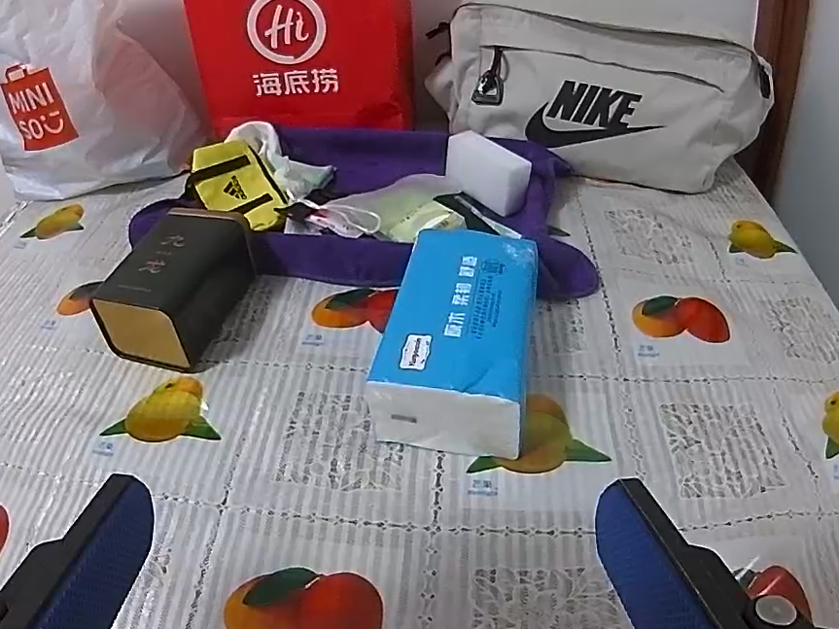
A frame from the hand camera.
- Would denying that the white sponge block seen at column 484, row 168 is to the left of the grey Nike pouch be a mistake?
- yes
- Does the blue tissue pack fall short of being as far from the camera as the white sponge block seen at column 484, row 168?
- yes
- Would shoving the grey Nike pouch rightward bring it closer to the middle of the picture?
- no
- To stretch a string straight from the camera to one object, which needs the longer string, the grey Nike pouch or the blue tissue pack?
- the grey Nike pouch
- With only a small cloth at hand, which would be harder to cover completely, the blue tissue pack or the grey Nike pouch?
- the grey Nike pouch
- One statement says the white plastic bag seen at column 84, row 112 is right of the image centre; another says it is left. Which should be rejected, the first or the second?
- the first
